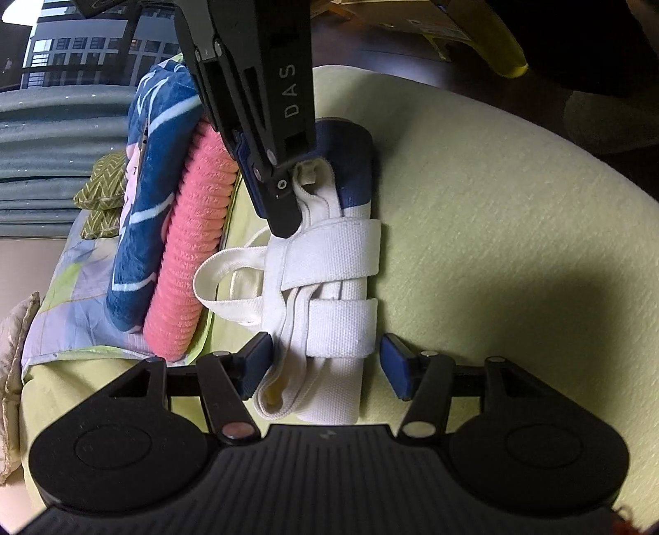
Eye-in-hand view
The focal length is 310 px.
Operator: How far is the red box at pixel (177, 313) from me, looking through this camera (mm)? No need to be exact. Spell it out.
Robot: can't see any red box
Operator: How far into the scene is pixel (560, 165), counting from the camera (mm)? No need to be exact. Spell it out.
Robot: ninety-seven millimetres
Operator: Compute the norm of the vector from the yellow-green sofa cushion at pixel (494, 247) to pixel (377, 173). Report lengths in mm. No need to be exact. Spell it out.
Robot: eighty-six millimetres
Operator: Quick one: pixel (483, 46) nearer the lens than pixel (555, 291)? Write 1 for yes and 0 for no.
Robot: 0
